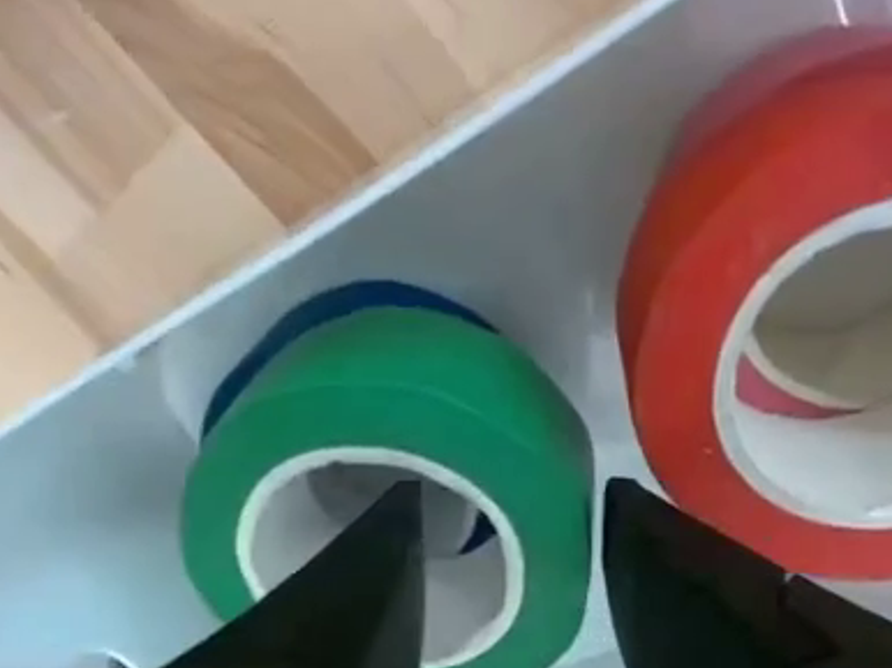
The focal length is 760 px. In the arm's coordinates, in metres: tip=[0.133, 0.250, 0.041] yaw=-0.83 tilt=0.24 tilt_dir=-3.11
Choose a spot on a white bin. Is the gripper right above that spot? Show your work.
White bin: pixel (1, 560)
Where the gripper would land: (530, 521)
Offset right in the image ≈ -0.080 m
Offset up in the image ≈ -0.009 m
Image right, in the arm's axes = (cos(yaw), sin(yaw)) = (cos(-0.83), sin(-0.83)) = (0.675, -0.738)
Image up, in the arm's axes = (-sin(yaw), cos(yaw)) = (0.738, 0.675)
Move = offset right × image right + offset up × image up = -0.080 × (0.675, -0.738) + (-0.009) × (0.738, 0.675) = (-0.061, 0.053) m
New position = tip + move = (0.133, 0.250) + (-0.061, 0.053) = (0.072, 0.303) m
Distance to move = √((-0.061)² + 0.053²) = 0.081 m
Lined up (within 0.02 m)? 0.081 ≥ 0.02, so no
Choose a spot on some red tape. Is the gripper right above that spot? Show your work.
Red tape: pixel (890, 294)
Where the gripper would land: (530, 521)
Offset right in the image ≈ 0.056 m
Offset up in the image ≈ 0.020 m
Image right, in the arm's axes = (cos(yaw), sin(yaw)) = (cos(-0.83), sin(-0.83)) = (0.675, -0.738)
Image up, in the arm's axes = (-sin(yaw), cos(yaw)) = (0.738, 0.675)
Move = offset right × image right + offset up × image up = 0.056 × (0.675, -0.738) + 0.020 × (0.738, 0.675) = (0.053, -0.028) m
New position = tip + move = (0.133, 0.250) + (0.053, -0.028) = (0.186, 0.222) m
Distance to move = √(0.053² + (-0.028)²) = 0.060 m
Lined up (within 0.02 m)? 0.060 ≥ 0.02, so no
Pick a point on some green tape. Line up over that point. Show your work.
Green tape: pixel (389, 387)
Where the gripper would land: (530, 521)
Offset right in the image ≈ -0.019 m
Offset up in the image ≈ 0.022 m
Image right, in the arm's axes = (cos(yaw), sin(yaw)) = (cos(-0.83), sin(-0.83)) = (0.675, -0.738)
Image up, in the arm's axes = (-sin(yaw), cos(yaw)) = (0.738, 0.675)
Move = offset right × image right + offset up × image up = -0.019 × (0.675, -0.738) + 0.022 × (0.738, 0.675) = (0.003, 0.029) m
New position = tip + move = (0.133, 0.250) + (0.003, 0.029) = (0.136, 0.279) m
Distance to move = √(0.003² + 0.029²) = 0.029 m
Lined up to begin with (within 0.02 m)? 0.029 ≥ 0.02, so no
